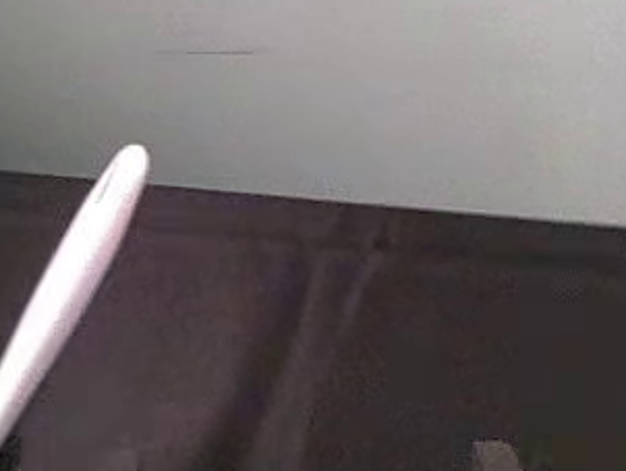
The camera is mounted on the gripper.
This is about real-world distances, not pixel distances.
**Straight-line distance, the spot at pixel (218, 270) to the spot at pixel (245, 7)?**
38.8 centimetres.

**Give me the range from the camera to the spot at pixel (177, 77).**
79.6 centimetres.

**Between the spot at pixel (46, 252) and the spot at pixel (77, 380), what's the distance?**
10.2 centimetres.

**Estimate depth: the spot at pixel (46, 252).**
43.9 centimetres.

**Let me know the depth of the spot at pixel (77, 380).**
36.4 centimetres.

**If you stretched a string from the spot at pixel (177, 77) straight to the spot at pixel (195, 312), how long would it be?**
45.6 centimetres.

